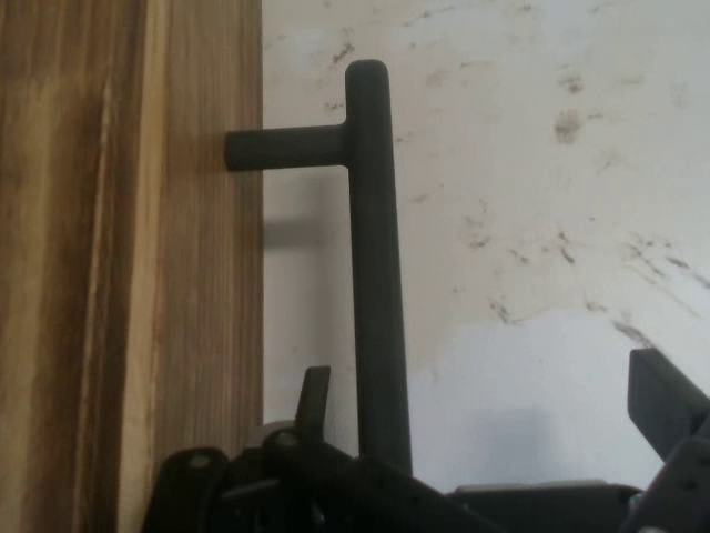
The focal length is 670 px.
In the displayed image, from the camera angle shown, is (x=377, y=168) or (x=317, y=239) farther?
(x=317, y=239)

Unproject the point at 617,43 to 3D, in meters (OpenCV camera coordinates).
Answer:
(0.114, -0.097, 0.294)

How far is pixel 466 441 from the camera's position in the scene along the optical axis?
0.830 ft

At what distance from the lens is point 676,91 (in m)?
0.28

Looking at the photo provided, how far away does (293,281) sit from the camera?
0.28 metres

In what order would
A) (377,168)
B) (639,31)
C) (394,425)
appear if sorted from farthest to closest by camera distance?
(639,31) → (377,168) → (394,425)

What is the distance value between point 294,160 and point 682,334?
160 mm

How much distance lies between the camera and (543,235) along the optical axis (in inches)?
10.77

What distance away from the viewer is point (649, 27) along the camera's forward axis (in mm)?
295

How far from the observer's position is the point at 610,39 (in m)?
0.29

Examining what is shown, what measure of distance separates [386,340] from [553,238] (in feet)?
0.34

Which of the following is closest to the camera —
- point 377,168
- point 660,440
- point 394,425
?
point 660,440

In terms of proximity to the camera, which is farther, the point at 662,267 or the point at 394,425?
the point at 662,267

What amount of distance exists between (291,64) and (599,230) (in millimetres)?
154

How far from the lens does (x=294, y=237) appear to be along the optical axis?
285mm

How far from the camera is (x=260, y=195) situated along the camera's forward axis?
0.28 m

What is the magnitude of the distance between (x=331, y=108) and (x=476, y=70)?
0.218ft

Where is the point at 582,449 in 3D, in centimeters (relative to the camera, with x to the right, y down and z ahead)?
(8.3, 6.7, 24.8)

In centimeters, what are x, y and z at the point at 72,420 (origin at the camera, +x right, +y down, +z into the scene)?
(-4.9, 2.7, 11.8)

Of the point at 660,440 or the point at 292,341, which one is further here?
the point at 292,341

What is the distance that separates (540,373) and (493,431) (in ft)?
0.09

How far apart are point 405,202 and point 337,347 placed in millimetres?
68

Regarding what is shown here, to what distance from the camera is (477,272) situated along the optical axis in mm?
272
